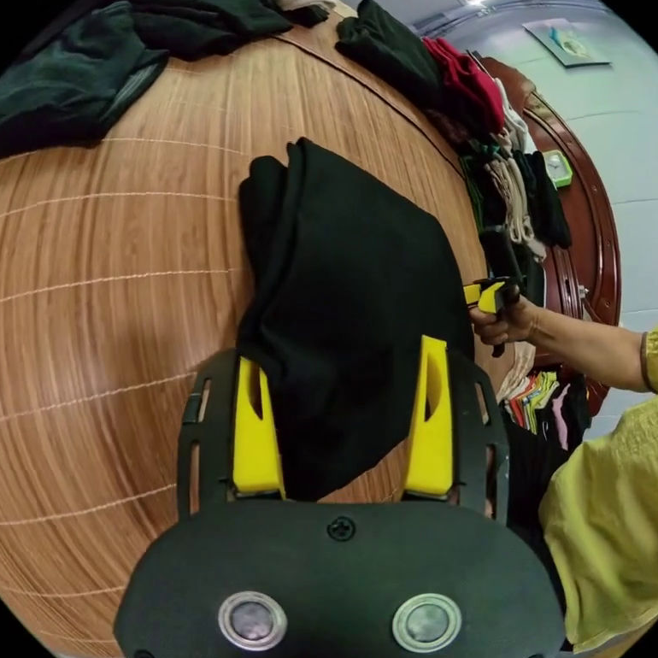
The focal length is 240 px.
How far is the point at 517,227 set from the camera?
55.1 cm

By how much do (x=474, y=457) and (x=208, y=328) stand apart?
6.20 inches

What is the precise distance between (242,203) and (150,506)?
0.728ft

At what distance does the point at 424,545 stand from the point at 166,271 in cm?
18.0

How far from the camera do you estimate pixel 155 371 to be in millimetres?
123

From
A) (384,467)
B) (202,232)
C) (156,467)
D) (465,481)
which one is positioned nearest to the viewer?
(465,481)

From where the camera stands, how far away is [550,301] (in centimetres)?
77.5

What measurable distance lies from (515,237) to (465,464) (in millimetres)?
793

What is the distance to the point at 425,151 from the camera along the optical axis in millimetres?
438

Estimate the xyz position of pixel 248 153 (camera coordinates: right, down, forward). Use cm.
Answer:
(-7.3, -15.6, 17.6)

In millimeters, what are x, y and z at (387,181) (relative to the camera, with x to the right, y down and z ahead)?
(84, -218, 314)

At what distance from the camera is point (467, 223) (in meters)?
0.559

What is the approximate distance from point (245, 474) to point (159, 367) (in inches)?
4.03

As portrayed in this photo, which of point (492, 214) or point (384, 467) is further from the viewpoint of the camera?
point (492, 214)

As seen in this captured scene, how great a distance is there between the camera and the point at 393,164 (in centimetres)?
33.3

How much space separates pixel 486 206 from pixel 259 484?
0.898 metres

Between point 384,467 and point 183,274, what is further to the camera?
point 384,467

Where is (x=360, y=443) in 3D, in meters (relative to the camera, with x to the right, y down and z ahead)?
(0.024, 0.088, 0.171)

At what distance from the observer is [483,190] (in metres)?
0.625

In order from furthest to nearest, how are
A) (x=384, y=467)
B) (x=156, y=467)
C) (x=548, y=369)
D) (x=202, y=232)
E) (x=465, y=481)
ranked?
(x=548, y=369), (x=384, y=467), (x=202, y=232), (x=156, y=467), (x=465, y=481)

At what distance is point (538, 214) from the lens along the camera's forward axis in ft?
1.656

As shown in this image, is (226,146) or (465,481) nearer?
(465,481)

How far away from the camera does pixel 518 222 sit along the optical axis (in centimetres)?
54.8
